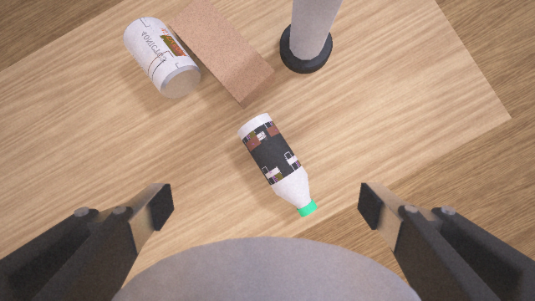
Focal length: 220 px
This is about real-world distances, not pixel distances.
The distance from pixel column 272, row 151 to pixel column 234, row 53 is 16.9 cm.
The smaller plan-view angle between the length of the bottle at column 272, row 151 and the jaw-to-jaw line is 57 deg.
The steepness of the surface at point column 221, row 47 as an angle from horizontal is 0 deg.
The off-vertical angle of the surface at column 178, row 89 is 0 deg.
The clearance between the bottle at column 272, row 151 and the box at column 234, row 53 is 3.6 cm.
